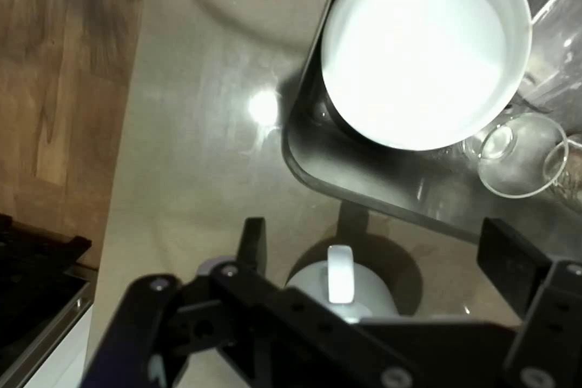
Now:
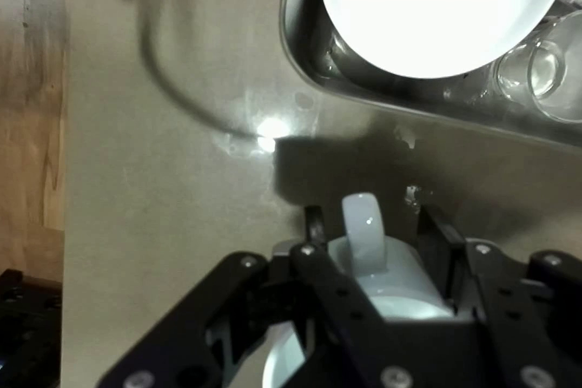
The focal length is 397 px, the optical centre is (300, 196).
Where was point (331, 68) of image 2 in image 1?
[324, 115]
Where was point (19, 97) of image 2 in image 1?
[19, 48]
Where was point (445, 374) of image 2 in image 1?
on the gripper
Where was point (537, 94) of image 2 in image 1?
[493, 158]
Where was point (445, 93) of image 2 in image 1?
hidden
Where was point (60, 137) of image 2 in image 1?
[58, 93]
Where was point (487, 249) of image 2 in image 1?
on the gripper
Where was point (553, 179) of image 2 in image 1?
[467, 265]
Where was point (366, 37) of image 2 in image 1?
[354, 108]
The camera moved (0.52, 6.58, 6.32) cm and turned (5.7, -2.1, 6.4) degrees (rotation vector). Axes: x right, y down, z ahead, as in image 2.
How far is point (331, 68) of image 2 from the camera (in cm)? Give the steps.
In image 1: (324, 115)
Lens distortion: small
Corrected for the turn = (324, 115) rotated by (-5.7, 2.1, -6.4) degrees = (331, 152)
Parallax in y = 152 - 68 = 84 px
Pixels from centre = 152 - 196 = -44 px
Depth = (focal length * move down - pixels from centre * move ahead) / parallax = (397 * 6.58 - (-44) * 6.32) / 84 = (2612.26 - (-278.08)) / 84 = 2890.34 / 84 = 34.4 cm
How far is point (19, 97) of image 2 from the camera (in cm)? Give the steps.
In image 1: (19, 48)
Lens distortion: small
Corrected for the turn = (19, 48) rotated by (-5.7, 2.1, -6.4) degrees = (36, 124)
Parallax in y = 124 - 97 = 27 px
Pixels from centre = 124 - 196 = -72 px
Depth = (focal length * move down - pixels from centre * move ahead) / parallax = (397 * 6.58 - (-72) * 6.32) / 27 = (2612.26 - (-455.04)) / 27 = 3067.3 / 27 = 113.6 cm
